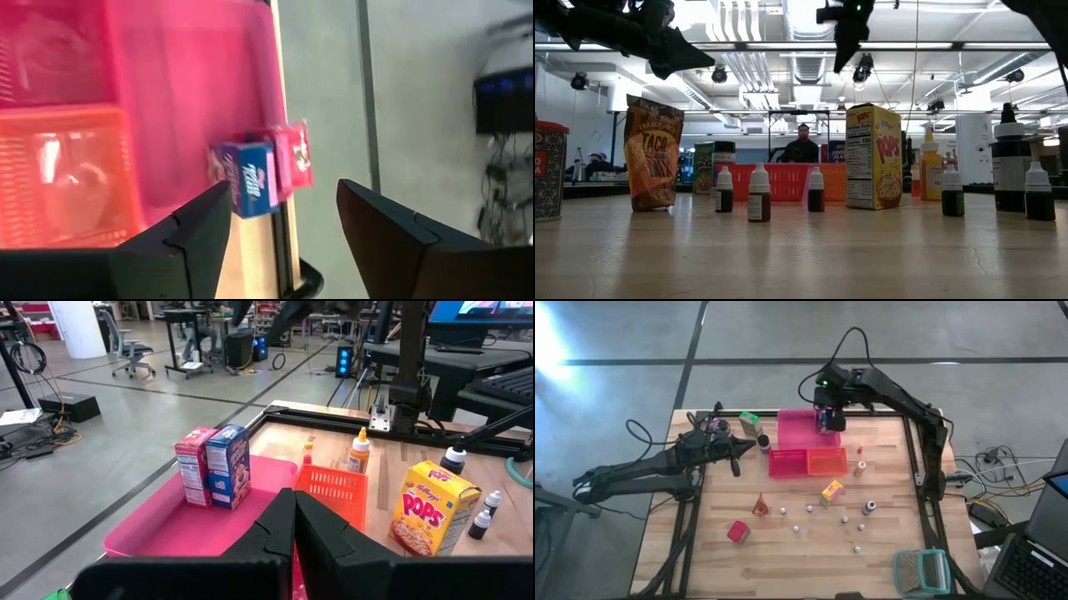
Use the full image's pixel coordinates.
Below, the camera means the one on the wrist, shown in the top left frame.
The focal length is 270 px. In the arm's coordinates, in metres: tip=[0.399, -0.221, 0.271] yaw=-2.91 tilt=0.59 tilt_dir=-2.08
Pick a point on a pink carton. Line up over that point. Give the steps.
Pink carton: at (293, 159)
Where the gripper would land: (188, 174)
Gap right in the picture ~ 0.090 m
Gap up in the picture ~ 0.019 m
Picture right, in the arm's axes = (cos(yaw), sin(yaw)) = (cos(-2.91), sin(-2.91)) = (-0.973, -0.230)
Picture up, in the arm's axes = (-sin(yaw), cos(yaw)) = (0.230, -0.973)
Move = gap right * picture right + gap up * picture up = 0.090 * (-0.973, -0.230) + 0.019 * (0.230, -0.973) = (-0.083, -0.039) m
Goal = tip + move = (0.399, -0.221) + (-0.083, -0.039) = (0.316, -0.260) m
Length of the move = sqrt((-0.083)**2 + (-0.039)**2) = 0.092 m
Already lined up (within 0.02 m)? 0.092 >= 0.02, so no
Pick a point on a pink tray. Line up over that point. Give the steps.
Pink tray: at (191, 99)
Where the gripper would land: (188, 174)
Gap right in the picture ~ 0.003 m
Gap up in the picture ~ 0.102 m
Picture right, in the arm's axes = (cos(yaw), sin(yaw)) = (cos(-2.91), sin(-2.91)) = (-0.973, -0.230)
Picture up, in the arm's axes = (-sin(yaw), cos(yaw)) = (0.230, -0.973)
Move = gap right * picture right + gap up * picture up = 0.003 * (-0.973, -0.230) + 0.102 * (0.230, -0.973) = (0.021, -0.100) m
Goal = tip + move = (0.399, -0.221) + (0.021, -0.100) = (0.420, -0.321) m
Length of the move = sqrt(0.021**2 + (-0.100)**2) = 0.102 m
Already lined up (within 0.02 m)? 0.102 >= 0.02, so no
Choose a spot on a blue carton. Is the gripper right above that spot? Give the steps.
Blue carton: at (249, 179)
Where the gripper would land: (188, 174)
Gap right in the picture ~ 0.040 m
Gap up in the picture ~ -0.001 m
Picture right, in the arm's axes = (cos(yaw), sin(yaw)) = (cos(-2.91), sin(-2.91)) = (-0.973, -0.230)
Picture up, in the arm's axes = (-sin(yaw), cos(yaw)) = (0.230, -0.973)
Move = gap right * picture right + gap up * picture up = 0.040 * (-0.973, -0.230) + (-0.001) * (0.230, -0.973) = (-0.039, -0.008) m
Goal = tip + move = (0.399, -0.221) + (-0.039, -0.008) = (0.360, -0.229) m
Length of the move = sqrt((-0.039)**2 + (-0.008)**2) = 0.040 m
Lined up (within 0.02 m)? 0.040 >= 0.02, so no
